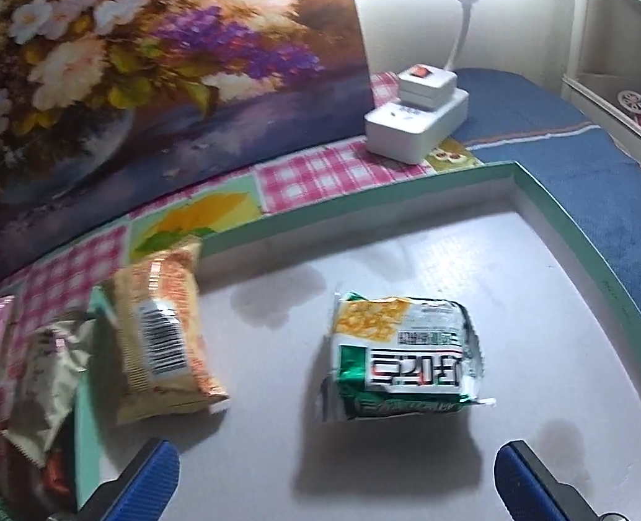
[request] Depth estimate for the surface at (440, 160), please.
[reply] 29 centimetres
[request] Depth estimate for the surface at (273, 23), please.
[reply] 26 centimetres
[request] Depth estimate for the surface at (459, 157), please.
[reply] 29 centimetres
[request] Depth estimate for the surface at (169, 374), please.
[reply] 16 centimetres
[request] Depth estimate for the surface at (416, 368), please.
[reply] 15 centimetres
[request] Depth estimate for the surface at (118, 249), please.
[reply] 29 centimetres
[request] Find the depth of the surface at (116, 193).
[reply] 30 centimetres
